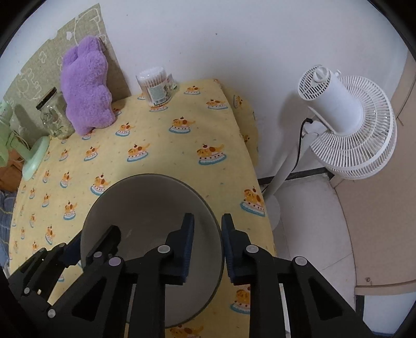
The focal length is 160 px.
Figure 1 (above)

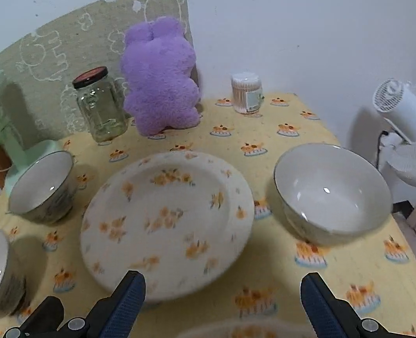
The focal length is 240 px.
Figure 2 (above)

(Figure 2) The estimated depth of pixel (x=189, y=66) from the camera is 40.2 centimetres.
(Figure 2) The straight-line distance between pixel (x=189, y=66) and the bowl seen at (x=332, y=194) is 31.2 centimetres.
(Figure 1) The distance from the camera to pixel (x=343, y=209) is 80.3 centimetres.
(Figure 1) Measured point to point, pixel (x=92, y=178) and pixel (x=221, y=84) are 35.5 centimetres apart.
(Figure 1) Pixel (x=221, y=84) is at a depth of 35.4 centimetres.
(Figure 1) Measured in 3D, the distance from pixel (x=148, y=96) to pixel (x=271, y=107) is 36.1 centimetres.
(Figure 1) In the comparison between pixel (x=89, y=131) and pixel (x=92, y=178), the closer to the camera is pixel (x=92, y=178).
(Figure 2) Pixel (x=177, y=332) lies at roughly 18.6 centimetres from the camera.
